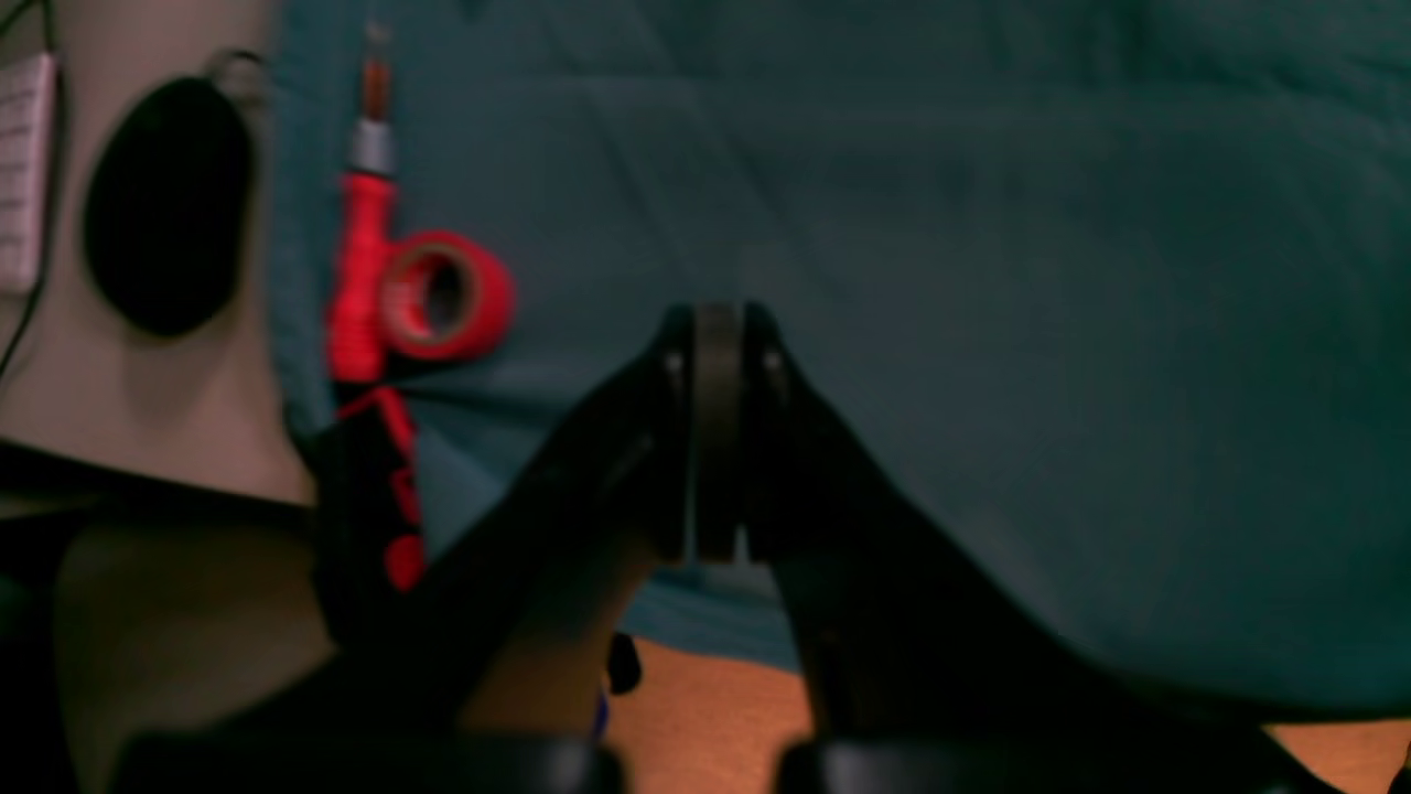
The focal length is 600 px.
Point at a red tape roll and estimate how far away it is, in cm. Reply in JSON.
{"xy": [433, 332], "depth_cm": 22.9}
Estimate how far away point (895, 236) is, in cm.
19.1
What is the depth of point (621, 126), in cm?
21.4
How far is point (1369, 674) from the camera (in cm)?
15.8
